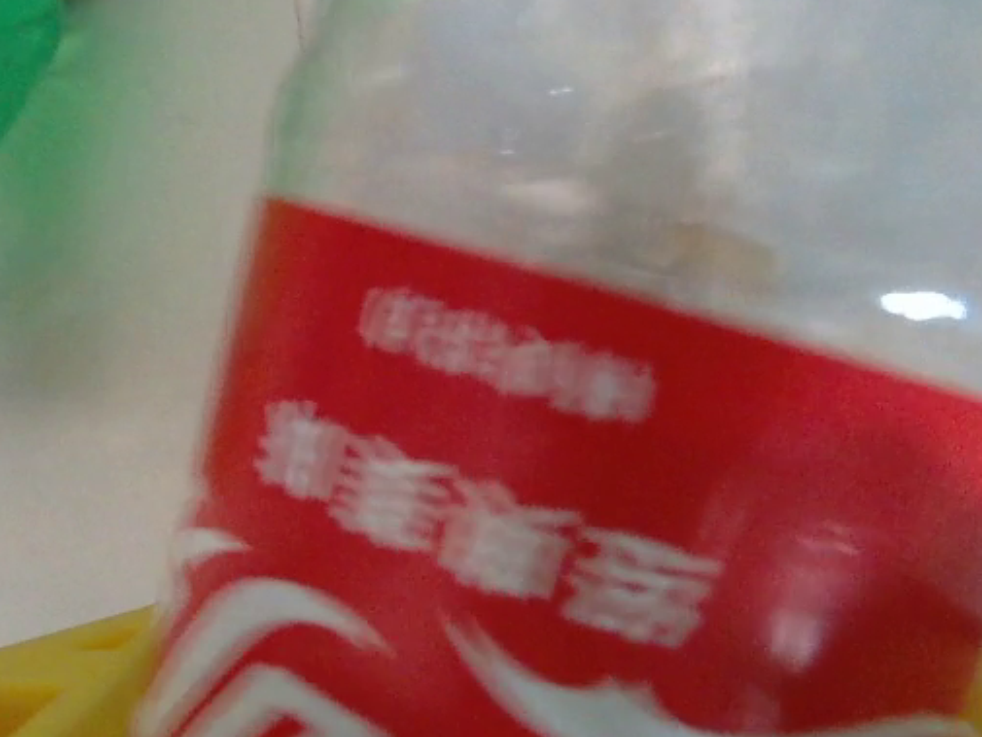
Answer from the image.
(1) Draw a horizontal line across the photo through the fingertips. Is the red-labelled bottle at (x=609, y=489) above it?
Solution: yes
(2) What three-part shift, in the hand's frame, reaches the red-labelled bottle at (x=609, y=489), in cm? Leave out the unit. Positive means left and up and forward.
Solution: [-0.8, 4.0, -2.3]
